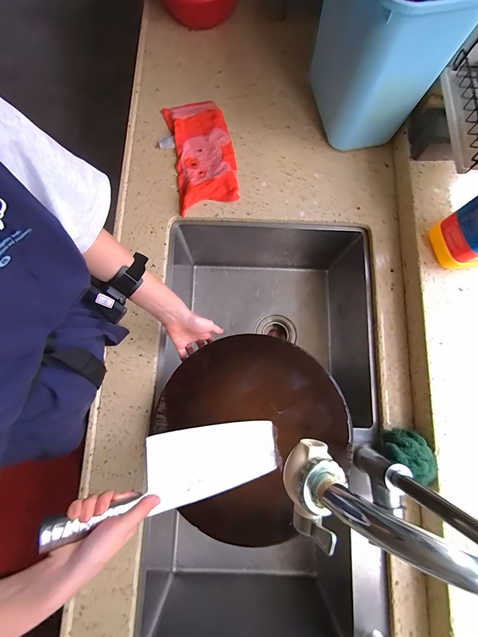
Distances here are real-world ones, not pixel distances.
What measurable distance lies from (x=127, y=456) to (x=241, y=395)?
22.9 cm

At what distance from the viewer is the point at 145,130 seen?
64.4 centimetres

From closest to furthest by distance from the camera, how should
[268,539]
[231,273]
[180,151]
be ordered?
1. [268,539]
2. [180,151]
3. [231,273]

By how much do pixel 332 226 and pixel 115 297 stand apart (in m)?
0.459

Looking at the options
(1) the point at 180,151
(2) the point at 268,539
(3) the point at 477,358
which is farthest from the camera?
(1) the point at 180,151

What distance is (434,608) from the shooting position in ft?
1.476

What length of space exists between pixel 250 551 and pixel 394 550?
645mm

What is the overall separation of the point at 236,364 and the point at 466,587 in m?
0.388

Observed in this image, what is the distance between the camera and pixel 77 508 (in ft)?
1.049

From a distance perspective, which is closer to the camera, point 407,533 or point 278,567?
point 407,533

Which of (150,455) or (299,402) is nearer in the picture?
(150,455)

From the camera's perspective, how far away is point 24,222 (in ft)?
0.807

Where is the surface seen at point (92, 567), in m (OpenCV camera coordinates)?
(-0.151, 0.257, 0.294)

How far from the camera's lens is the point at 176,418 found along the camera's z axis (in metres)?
0.497

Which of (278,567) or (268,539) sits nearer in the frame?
(268,539)

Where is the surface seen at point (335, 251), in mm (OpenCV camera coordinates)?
(238, -166, 705)

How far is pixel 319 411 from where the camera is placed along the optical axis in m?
0.496

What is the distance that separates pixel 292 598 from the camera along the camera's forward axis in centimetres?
59.8

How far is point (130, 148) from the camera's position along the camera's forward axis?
0.635 metres

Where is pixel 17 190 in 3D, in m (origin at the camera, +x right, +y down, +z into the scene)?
(-0.180, -0.104, 0.233)

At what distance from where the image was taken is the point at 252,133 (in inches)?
25.42

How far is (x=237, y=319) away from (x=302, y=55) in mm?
665

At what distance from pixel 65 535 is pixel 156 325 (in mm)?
330
